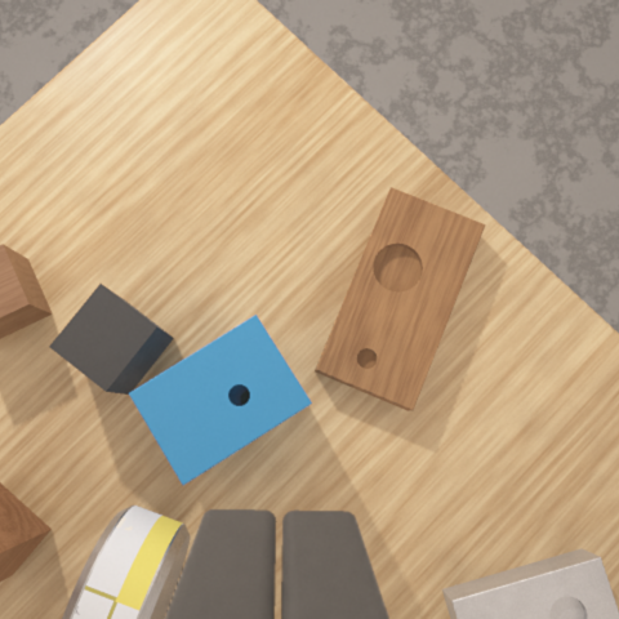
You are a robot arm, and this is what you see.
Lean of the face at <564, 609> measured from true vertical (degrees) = 90
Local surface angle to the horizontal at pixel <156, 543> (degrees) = 57
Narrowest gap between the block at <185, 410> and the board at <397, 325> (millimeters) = 13
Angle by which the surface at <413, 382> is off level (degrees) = 0
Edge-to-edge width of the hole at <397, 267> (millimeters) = 27
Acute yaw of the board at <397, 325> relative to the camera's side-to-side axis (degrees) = 67
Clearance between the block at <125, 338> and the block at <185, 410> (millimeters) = 14
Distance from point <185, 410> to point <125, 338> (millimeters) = 53
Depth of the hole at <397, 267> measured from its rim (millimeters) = 5
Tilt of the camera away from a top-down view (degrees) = 9
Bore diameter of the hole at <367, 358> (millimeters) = 11
